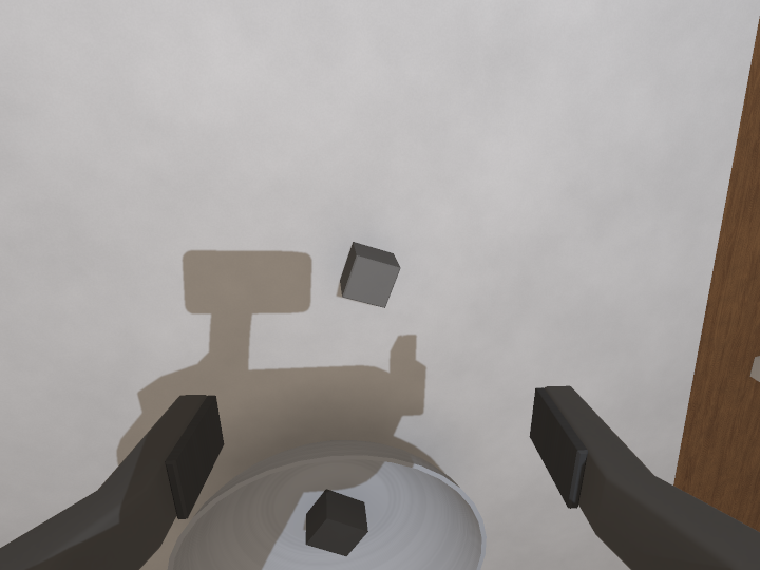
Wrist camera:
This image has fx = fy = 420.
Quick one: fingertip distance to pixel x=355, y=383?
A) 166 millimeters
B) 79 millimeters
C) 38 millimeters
A) 166 millimeters
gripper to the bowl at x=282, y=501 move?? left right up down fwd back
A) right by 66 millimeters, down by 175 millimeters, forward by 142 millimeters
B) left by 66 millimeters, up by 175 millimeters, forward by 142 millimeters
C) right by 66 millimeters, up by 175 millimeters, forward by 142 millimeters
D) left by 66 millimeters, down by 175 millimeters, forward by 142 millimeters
D) left by 66 millimeters, down by 175 millimeters, forward by 142 millimeters
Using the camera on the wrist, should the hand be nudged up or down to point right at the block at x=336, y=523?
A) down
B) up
A) down
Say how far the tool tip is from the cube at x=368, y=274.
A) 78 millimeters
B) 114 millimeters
B) 114 millimeters
